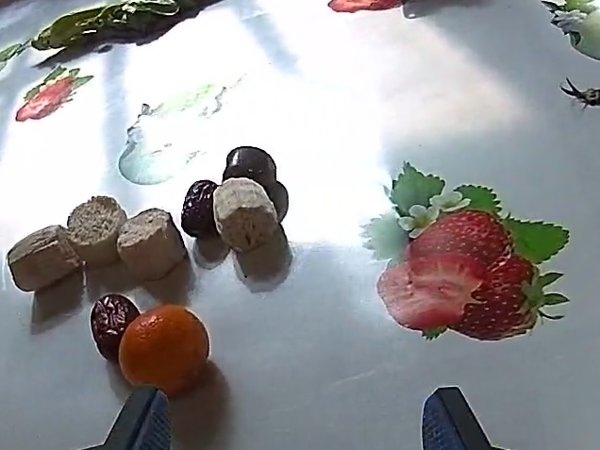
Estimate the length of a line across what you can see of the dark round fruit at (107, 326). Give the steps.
Actual size ≈ 2.4 cm
Edges: (97, 348), (122, 295)
Size in pixels = √((122 − 97)² + (348 − 295)²) = 59 px
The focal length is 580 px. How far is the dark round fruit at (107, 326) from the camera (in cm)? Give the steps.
Depth = focal length × actual size ÷ size in pixels = 580 × 2.4 ÷ 59 = 23.6 cm
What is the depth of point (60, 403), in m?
0.221
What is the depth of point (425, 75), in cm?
29.2
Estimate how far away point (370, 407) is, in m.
0.182
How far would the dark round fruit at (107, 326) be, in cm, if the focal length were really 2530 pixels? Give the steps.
Depth = focal length × actual size ÷ size in pixels = 2530 × 2.4 ÷ 59 = 102.9 cm
